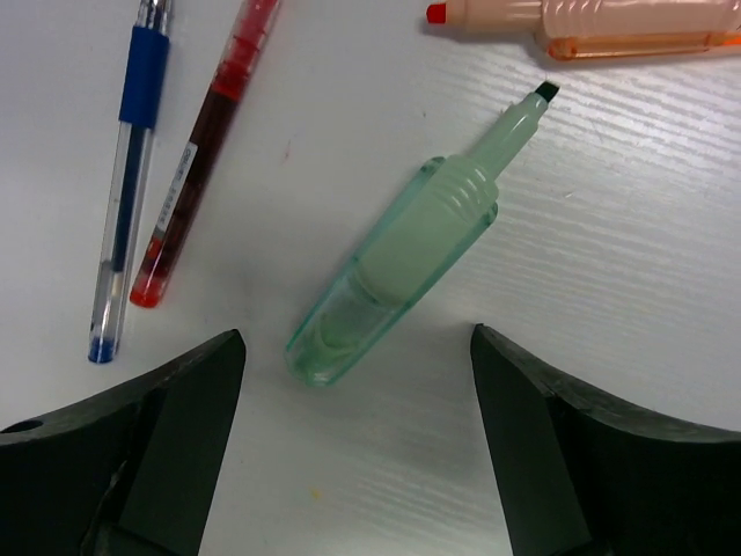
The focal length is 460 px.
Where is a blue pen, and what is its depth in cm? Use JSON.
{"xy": [126, 173], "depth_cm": 15.2}
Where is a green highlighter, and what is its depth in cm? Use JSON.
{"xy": [393, 272], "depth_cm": 13.8}
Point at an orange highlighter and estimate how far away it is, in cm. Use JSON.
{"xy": [602, 26], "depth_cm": 11.9}
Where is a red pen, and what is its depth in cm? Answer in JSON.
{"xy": [198, 161], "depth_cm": 14.4}
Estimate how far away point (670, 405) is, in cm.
14.6
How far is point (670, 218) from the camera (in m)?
0.136
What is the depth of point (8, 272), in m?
0.165
